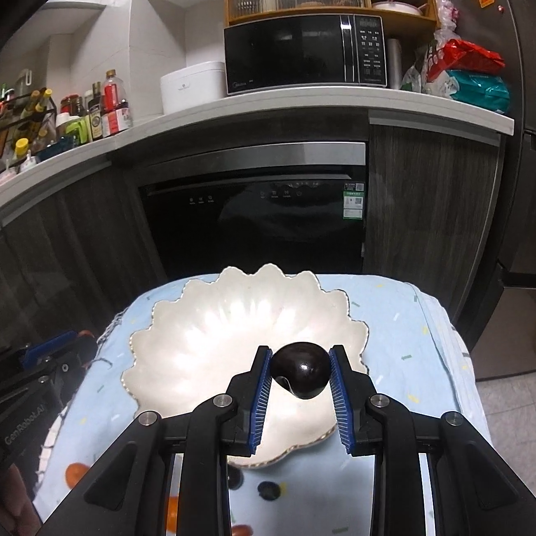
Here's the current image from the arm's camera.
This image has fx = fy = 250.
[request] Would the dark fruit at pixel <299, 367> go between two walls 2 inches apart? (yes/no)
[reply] Yes
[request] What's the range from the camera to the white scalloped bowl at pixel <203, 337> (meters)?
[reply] Approx. 0.333 meters
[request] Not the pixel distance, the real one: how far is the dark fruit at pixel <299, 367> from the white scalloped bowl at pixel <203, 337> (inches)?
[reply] Approx. 10.6 inches
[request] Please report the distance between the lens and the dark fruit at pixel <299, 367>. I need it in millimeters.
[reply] Approx. 105 millimeters
